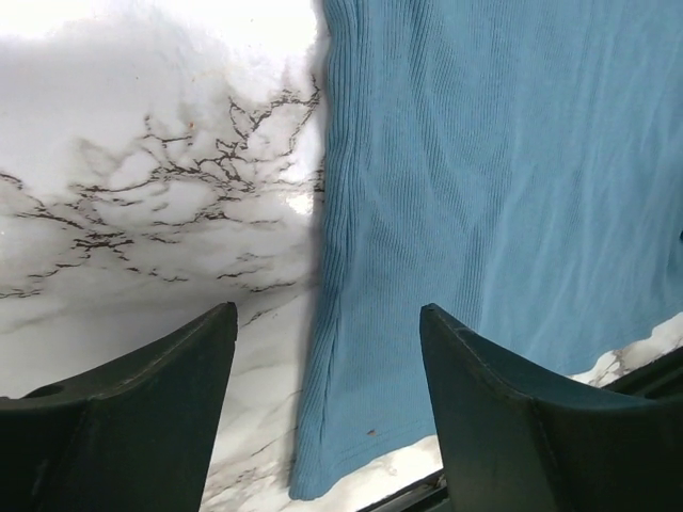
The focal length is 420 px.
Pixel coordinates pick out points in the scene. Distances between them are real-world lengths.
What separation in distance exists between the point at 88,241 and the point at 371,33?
11.1 centimetres

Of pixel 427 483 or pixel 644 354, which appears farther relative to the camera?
pixel 644 354

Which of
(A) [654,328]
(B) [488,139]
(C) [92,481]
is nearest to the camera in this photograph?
(C) [92,481]

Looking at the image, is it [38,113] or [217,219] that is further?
[217,219]

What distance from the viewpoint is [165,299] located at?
139 mm

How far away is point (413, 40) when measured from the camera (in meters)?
0.15

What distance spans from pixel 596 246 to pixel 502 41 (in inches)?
6.08

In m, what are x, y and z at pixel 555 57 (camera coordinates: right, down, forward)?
(0.094, -0.091, 0.184)

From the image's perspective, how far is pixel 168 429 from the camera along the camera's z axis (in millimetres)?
94

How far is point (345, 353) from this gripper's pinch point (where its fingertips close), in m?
0.04

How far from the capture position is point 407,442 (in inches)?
9.34

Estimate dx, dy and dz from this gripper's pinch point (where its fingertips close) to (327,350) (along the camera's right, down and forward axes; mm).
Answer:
(-1, 19, 29)

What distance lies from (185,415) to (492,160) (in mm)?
159

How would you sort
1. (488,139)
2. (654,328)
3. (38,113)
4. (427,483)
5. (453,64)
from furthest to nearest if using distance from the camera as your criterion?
(654,328) → (427,483) → (488,139) → (453,64) → (38,113)

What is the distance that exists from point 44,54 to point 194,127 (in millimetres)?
38

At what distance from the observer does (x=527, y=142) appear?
0.19 m

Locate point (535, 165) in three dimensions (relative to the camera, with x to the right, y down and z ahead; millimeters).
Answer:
(93, -47, 203)

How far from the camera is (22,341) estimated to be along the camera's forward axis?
0.401 feet

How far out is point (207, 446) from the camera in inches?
4.76

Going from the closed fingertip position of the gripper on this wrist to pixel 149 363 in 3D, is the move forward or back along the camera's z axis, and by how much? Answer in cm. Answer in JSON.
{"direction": "back", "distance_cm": 5.7}

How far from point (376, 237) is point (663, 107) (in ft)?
0.66

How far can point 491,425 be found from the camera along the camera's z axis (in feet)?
0.26

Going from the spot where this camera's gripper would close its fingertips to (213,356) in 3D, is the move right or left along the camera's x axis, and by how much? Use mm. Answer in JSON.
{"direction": "left", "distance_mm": 33}

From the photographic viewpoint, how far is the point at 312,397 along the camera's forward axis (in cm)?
18.5

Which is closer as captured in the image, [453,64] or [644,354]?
[453,64]

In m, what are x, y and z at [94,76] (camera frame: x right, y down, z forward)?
(-0.065, -0.048, 0.108)

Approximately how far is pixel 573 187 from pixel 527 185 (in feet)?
0.12
